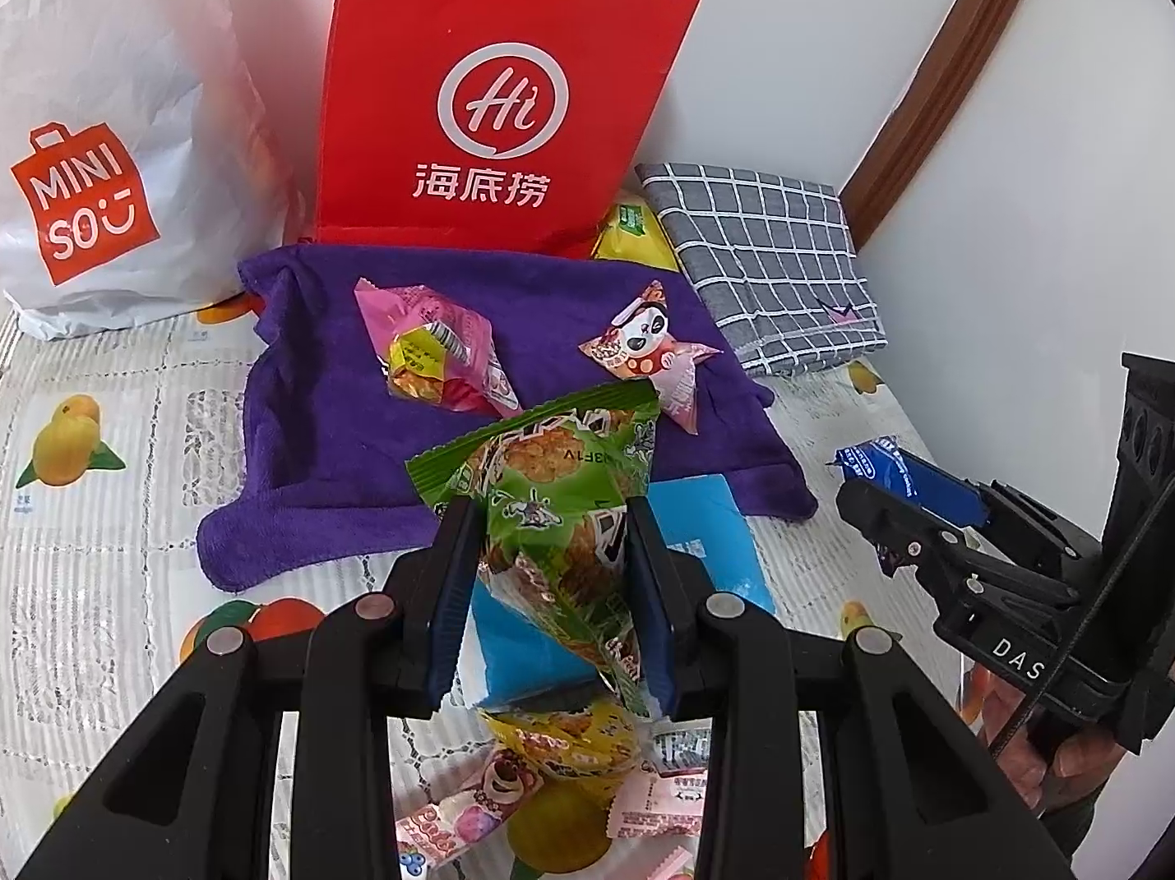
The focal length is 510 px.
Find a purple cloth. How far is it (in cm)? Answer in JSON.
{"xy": [326, 437], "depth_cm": 26.9}
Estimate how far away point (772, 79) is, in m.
0.436
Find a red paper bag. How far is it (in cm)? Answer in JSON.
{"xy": [491, 100], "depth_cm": 28.0}
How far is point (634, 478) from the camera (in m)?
0.125
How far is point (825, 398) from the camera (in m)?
0.454
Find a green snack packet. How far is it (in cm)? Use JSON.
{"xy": [557, 486], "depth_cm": 11.1}
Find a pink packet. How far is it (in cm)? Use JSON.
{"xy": [433, 355], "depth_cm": 24.8}
